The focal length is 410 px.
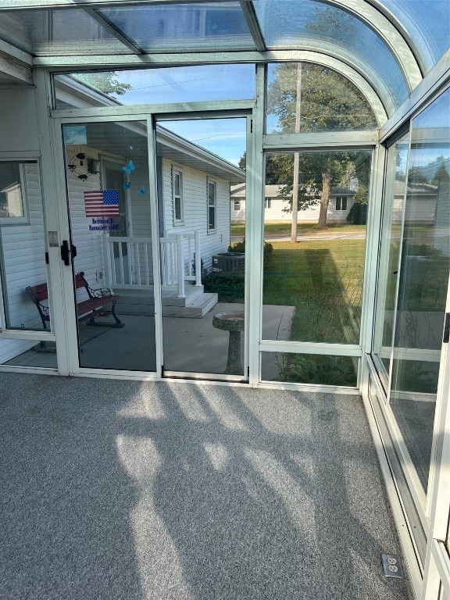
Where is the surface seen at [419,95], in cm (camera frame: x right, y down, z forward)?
(92, -96, 195)

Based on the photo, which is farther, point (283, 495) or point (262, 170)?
point (262, 170)

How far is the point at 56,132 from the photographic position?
11.4 feet

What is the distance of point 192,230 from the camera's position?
191 inches

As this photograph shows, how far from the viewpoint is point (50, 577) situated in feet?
5.74

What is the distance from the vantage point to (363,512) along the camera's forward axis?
2115mm

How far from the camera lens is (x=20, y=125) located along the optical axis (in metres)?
3.50

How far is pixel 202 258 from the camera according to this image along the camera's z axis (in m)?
4.43

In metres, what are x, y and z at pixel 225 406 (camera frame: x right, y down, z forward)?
(0.00, 0.85, 3.29)

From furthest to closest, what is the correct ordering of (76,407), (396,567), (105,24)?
(76,407) → (105,24) → (396,567)

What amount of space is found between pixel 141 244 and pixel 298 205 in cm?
137

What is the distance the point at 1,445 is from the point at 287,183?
2.83 m

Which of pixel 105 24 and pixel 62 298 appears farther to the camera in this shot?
pixel 62 298

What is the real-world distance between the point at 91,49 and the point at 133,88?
39 centimetres

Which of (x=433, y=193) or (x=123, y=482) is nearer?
(x=433, y=193)

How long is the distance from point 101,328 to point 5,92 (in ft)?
7.12

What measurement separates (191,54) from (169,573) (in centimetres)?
338

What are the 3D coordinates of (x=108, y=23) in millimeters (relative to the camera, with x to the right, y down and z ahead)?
(-753, -1792, 2676)

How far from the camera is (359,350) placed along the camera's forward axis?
3.45 meters

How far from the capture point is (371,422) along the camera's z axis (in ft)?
9.65

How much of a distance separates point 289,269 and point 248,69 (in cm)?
158

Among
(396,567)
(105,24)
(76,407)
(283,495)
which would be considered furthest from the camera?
(76,407)

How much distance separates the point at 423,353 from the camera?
72.3 inches
